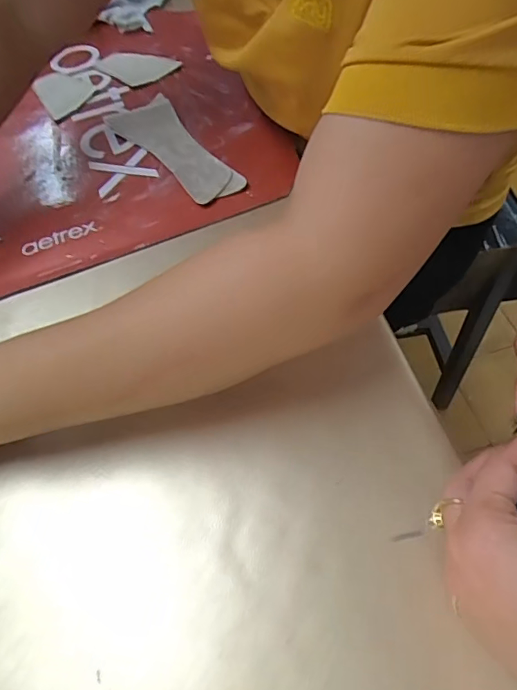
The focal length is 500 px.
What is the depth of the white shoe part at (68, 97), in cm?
52.6
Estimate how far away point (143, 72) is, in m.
0.536
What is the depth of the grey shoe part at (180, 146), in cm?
45.2
